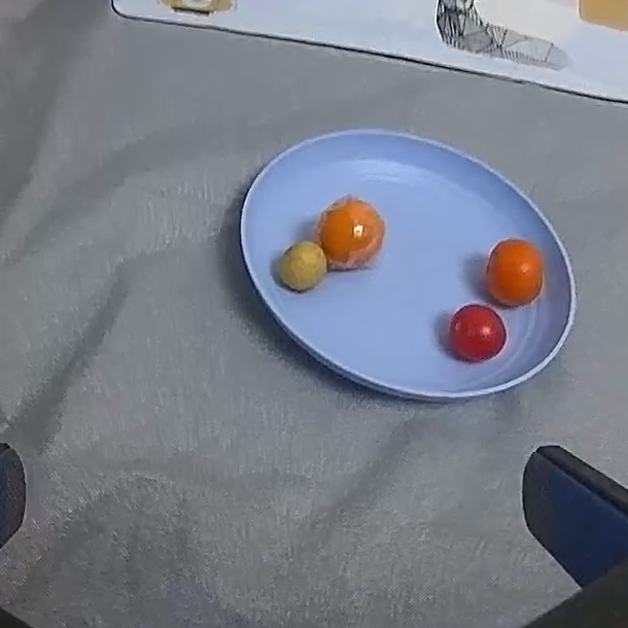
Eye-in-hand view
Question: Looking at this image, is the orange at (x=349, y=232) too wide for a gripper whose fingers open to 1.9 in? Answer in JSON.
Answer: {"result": false}

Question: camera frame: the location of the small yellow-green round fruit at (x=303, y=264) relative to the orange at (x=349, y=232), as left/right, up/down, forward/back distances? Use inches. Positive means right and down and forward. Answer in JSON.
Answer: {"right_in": -1.0, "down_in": 0.7, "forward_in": -0.2}

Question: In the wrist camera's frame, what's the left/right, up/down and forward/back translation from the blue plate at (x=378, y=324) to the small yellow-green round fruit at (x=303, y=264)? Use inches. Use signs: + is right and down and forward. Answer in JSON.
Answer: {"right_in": -1.6, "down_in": -1.3, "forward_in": -0.2}

